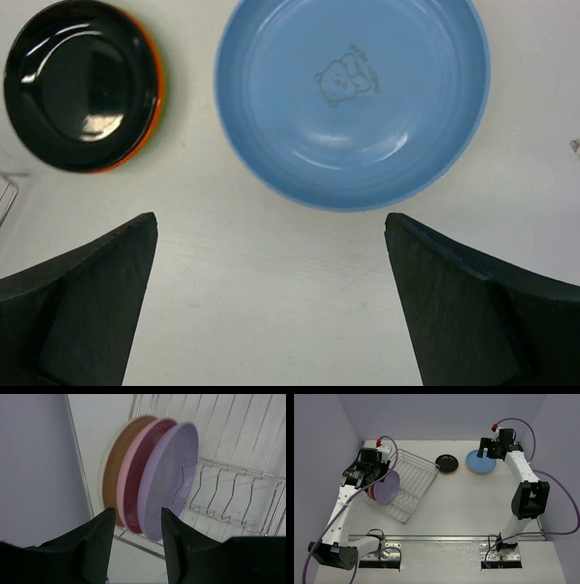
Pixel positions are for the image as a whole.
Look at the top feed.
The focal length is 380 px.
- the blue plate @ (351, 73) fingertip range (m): 0.187
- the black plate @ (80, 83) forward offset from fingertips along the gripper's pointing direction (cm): 20.0
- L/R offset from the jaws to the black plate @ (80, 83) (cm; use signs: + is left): 17.0
